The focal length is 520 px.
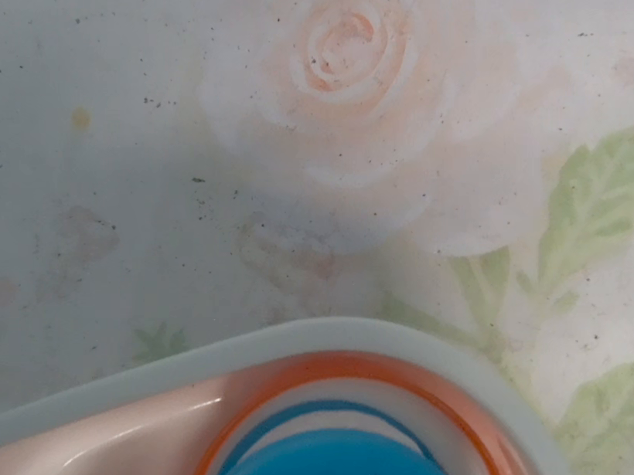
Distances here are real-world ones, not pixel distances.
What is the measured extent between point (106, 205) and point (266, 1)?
0.08 metres

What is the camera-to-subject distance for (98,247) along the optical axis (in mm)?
164

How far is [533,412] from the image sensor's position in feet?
0.52

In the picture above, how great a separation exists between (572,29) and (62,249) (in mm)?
175

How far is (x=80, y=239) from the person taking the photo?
16.4 cm

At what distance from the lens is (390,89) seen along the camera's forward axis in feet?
0.55

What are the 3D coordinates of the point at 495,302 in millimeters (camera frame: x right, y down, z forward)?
(56, 20, 163)

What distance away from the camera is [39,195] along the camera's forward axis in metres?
0.17

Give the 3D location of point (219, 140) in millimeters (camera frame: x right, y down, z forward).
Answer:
(-31, -28, 166)

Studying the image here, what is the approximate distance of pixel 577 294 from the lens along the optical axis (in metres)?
0.16

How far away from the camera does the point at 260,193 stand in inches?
6.49

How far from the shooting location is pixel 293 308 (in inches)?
6.41

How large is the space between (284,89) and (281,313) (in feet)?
0.22

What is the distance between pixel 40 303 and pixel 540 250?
0.517ft
